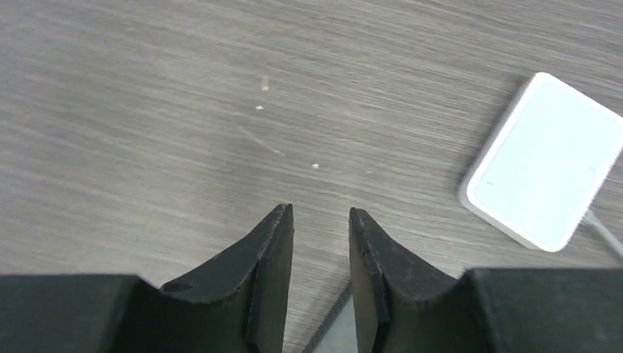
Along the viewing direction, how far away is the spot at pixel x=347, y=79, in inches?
The camera is 10.6 inches from the spot at pixel x=347, y=79.
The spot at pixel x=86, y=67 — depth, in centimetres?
Close to 26.7 centimetres.
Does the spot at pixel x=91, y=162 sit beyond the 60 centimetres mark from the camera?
no
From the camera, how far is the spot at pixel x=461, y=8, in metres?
Its depth is about 0.275 metres.
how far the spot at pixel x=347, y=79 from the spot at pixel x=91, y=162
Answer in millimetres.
It's about 181 millimetres.
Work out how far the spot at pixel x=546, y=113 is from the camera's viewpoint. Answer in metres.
Maybe 0.245 metres.
